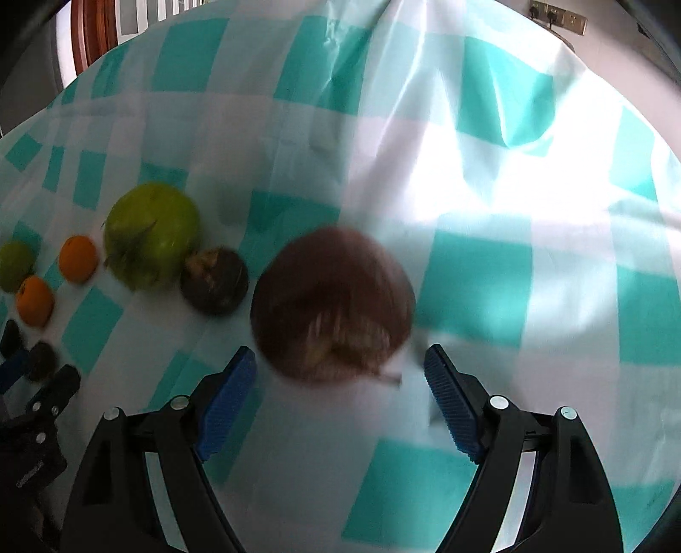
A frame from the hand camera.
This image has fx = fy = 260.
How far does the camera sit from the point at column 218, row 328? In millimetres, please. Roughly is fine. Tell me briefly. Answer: I'd estimate 118 mm.
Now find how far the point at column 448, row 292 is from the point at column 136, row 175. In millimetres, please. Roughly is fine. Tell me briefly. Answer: Around 206 mm.
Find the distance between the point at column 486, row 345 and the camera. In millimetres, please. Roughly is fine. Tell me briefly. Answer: Approximately 110 mm.
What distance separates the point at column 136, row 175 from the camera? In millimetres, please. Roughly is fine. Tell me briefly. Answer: Estimated at 128 mm.
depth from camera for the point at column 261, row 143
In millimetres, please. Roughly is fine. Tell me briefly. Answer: The depth is 113 mm.
